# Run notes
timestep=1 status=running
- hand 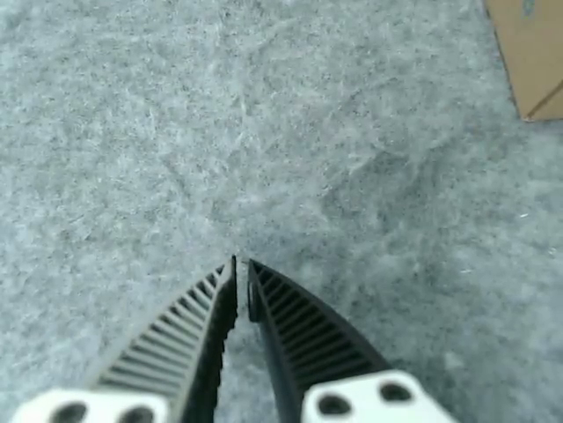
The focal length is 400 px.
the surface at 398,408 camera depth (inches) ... 2.7
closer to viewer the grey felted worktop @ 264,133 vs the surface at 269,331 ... surface at 269,331
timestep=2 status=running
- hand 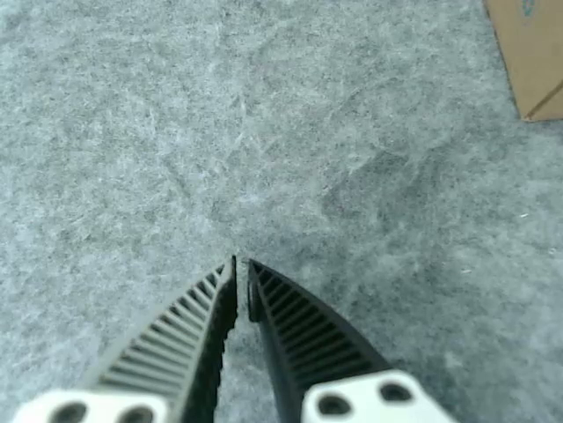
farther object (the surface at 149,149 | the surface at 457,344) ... surface at 149,149
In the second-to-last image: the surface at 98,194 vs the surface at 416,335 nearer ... surface at 416,335
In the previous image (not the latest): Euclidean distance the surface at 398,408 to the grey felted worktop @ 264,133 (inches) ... 4.9
